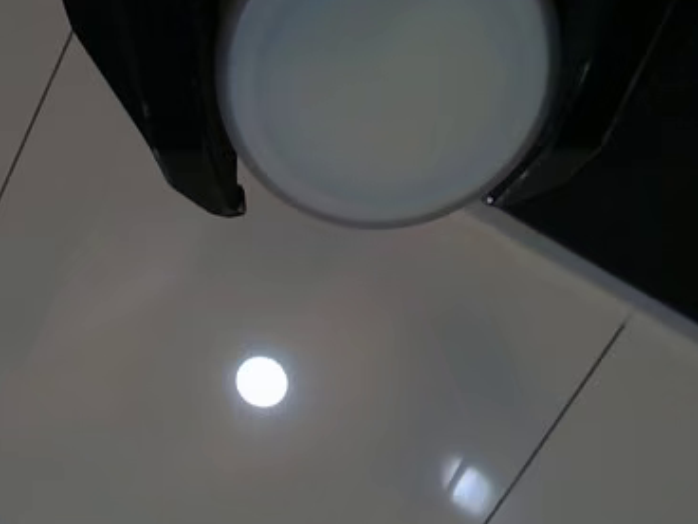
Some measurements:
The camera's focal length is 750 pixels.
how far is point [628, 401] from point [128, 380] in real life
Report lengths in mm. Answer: about 521 millimetres
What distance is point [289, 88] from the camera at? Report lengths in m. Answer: about 0.077 metres
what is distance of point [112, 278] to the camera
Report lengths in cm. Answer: about 78.7 centimetres
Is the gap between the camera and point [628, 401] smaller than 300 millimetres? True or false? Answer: false
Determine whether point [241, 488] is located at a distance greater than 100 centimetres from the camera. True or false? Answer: false
